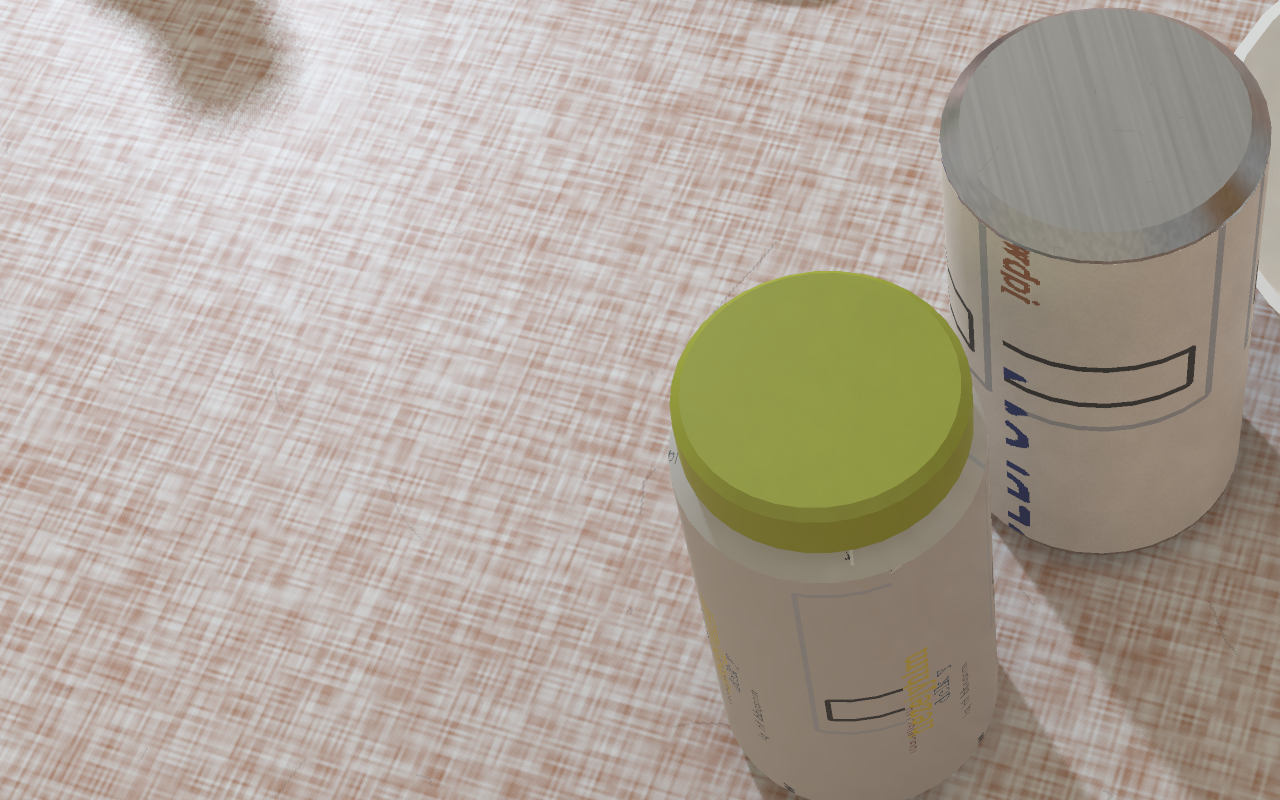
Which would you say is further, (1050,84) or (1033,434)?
(1033,434)

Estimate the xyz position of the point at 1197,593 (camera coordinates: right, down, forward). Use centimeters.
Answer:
(12.8, 4.4, 59.2)

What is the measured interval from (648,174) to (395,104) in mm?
77

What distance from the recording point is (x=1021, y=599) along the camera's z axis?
0.597 meters

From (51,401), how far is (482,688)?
0.148 meters

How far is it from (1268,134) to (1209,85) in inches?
0.61

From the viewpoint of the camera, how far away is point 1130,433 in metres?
0.553

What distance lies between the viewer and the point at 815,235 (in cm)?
66.3

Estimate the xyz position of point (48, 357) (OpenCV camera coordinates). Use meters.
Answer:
(-0.155, -0.011, 0.675)

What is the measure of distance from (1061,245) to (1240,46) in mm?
147

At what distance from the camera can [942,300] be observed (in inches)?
25.46

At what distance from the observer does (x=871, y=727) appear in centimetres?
53.5

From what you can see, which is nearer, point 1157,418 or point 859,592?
point 859,592

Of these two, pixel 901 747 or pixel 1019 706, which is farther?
pixel 1019 706

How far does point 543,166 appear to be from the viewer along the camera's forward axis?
688mm

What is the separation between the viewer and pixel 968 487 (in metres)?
0.490

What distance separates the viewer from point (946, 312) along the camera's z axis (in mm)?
644

